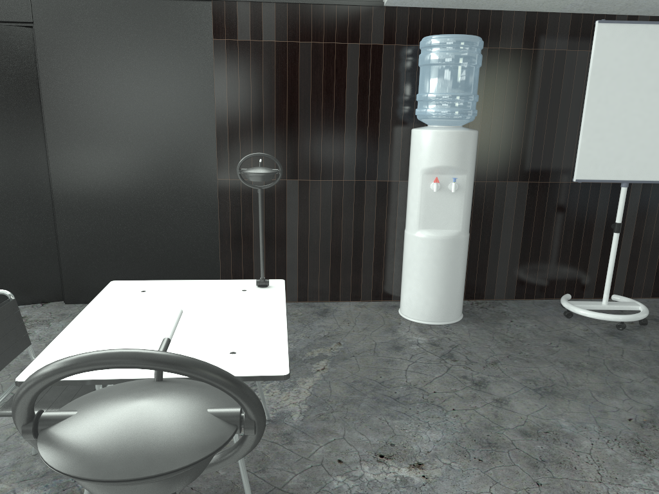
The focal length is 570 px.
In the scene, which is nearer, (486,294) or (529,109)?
(529,109)

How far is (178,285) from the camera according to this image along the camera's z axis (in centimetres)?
226

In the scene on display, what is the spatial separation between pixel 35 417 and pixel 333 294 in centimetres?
377

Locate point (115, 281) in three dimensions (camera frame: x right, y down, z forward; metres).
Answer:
(-0.86, 0.14, 2.29)

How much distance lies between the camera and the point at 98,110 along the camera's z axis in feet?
12.0

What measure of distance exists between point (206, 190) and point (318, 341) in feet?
4.23

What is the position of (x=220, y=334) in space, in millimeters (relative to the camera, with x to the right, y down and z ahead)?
(-338, 272, 1769)

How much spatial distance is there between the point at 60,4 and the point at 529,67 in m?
3.02

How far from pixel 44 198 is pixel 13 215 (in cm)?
22

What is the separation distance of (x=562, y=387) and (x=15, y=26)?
3.80 metres

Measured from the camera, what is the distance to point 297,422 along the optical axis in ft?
8.32

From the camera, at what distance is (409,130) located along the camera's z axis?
12.6 ft

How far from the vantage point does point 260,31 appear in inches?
143

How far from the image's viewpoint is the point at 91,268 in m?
3.91

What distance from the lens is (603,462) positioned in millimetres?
2285

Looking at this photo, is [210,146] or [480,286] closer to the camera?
[210,146]

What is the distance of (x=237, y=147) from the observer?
377 cm

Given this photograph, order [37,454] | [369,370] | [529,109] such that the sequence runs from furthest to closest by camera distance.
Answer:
[529,109] → [369,370] → [37,454]

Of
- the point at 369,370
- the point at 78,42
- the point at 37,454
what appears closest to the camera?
the point at 37,454

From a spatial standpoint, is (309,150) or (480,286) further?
(480,286)

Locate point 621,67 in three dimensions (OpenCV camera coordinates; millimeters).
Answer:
(1780, -1093, 3480)

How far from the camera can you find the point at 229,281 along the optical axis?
2.32 m

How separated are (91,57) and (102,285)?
150cm
